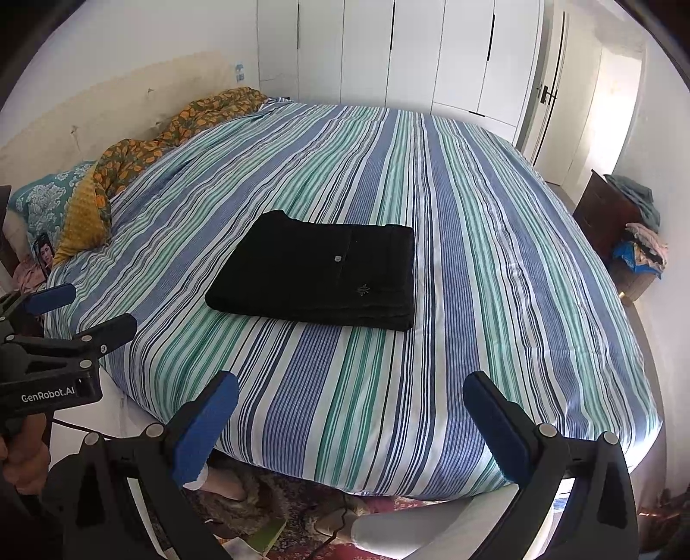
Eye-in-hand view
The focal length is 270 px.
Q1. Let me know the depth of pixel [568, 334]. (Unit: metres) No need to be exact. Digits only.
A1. 0.37

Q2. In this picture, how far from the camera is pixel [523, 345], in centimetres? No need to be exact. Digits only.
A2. 36

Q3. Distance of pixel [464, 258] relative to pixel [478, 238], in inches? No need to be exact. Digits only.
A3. 4

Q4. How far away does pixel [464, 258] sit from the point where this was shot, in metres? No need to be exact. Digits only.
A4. 0.49

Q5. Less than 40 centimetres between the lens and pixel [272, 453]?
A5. Yep

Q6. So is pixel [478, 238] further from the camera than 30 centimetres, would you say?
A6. Yep

